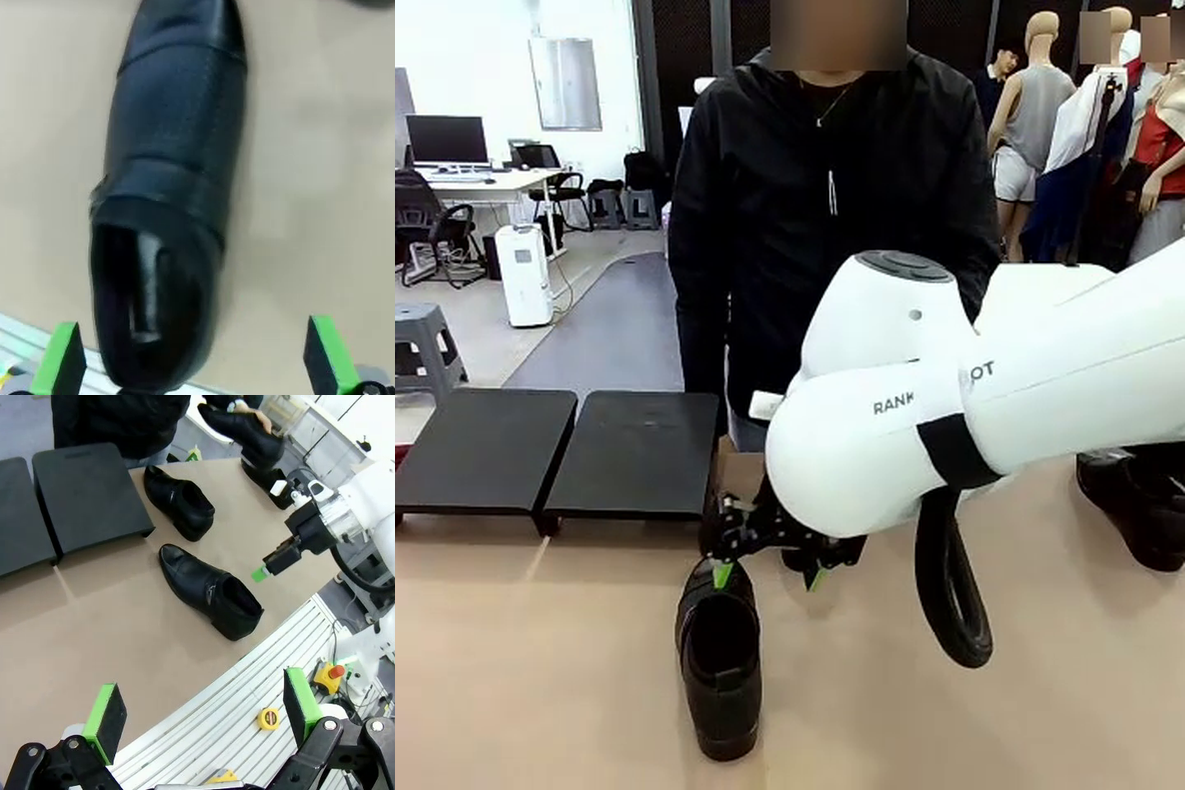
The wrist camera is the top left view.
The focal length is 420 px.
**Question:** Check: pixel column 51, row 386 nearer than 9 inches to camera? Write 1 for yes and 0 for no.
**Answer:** 1

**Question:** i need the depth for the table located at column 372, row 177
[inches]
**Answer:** 10.0

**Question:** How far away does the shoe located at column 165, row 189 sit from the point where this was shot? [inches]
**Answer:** 7.8

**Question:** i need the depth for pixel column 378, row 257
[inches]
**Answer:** 10.2

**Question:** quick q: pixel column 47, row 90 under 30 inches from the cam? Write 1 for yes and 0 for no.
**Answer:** 1

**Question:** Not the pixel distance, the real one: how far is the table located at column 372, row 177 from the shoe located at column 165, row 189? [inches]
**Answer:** 5.5

